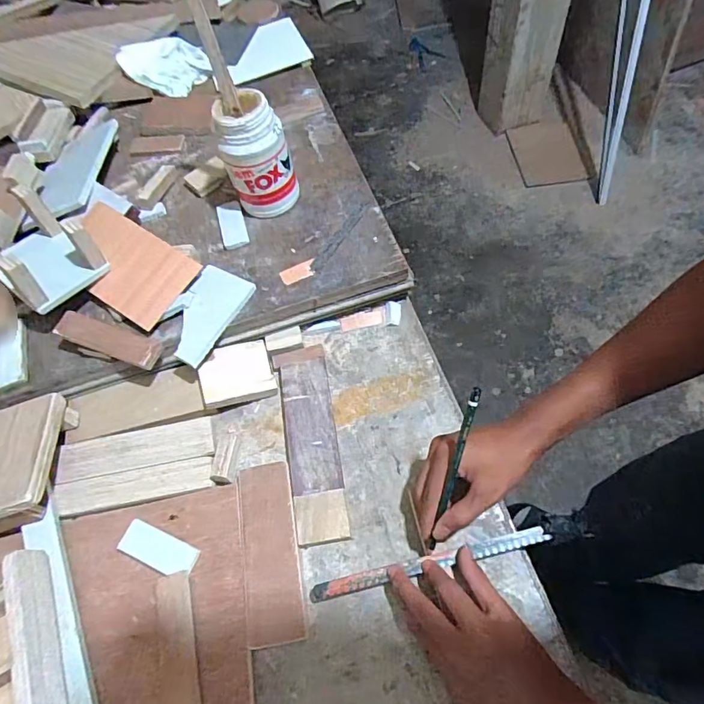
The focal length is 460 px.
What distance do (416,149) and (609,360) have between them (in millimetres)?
1690

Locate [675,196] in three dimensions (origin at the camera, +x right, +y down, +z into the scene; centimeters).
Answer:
(111.4, -53.5, 158.8)

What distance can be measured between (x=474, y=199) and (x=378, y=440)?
4.773 feet

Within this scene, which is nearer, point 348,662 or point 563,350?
point 348,662

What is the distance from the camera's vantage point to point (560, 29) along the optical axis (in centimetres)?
160.6

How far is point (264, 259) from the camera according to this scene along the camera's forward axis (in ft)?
1.84

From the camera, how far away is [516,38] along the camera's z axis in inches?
62.55

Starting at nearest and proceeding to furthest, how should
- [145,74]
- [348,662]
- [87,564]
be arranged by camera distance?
[348,662] < [87,564] < [145,74]

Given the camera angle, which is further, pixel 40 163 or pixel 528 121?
pixel 528 121

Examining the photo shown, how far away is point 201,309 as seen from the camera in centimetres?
52.2

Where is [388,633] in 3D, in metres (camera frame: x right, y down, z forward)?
(0.032, 0.249, 0.408)

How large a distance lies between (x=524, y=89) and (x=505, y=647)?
1.92 m

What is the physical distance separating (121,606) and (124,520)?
0.251ft

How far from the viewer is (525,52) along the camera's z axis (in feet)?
5.33

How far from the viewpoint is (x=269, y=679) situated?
39.4 cm

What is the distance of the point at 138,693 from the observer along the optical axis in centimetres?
39.1

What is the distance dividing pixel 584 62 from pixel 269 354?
1.83 metres

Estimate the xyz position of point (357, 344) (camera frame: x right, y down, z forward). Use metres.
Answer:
(0.007, -0.009, 0.554)

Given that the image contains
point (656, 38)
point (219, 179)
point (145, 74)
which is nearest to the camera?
point (219, 179)

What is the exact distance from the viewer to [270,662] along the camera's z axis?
400 mm

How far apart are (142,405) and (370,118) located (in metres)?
1.83

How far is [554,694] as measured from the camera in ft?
1.09

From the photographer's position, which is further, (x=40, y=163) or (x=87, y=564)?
(x=40, y=163)
